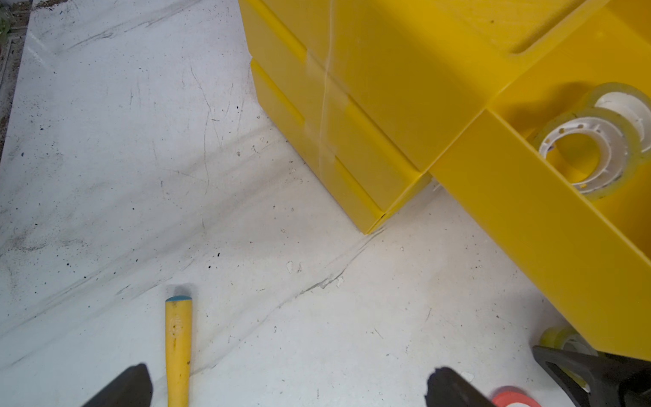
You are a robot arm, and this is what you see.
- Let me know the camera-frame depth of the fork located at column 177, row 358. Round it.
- 25 cm
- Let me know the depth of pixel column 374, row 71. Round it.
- 16 cm
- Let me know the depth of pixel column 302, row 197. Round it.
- 34 cm
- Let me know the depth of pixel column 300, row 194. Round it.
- 34 cm
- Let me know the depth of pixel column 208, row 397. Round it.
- 26 cm
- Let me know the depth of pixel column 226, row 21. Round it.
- 41 cm
